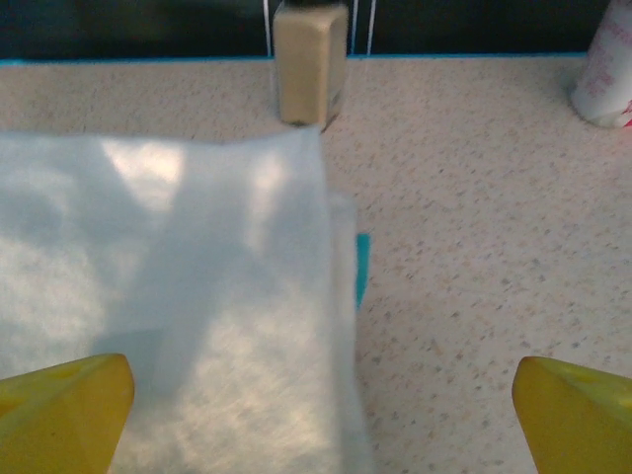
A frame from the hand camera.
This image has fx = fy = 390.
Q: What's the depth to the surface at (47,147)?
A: About 158 millimetres
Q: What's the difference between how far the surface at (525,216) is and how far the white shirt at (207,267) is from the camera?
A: About 119 millimetres
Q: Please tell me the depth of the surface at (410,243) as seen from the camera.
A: About 235 millimetres
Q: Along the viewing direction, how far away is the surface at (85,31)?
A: About 391 millimetres
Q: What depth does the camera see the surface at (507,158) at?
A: About 291 millimetres
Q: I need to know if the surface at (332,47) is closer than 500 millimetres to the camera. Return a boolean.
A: True
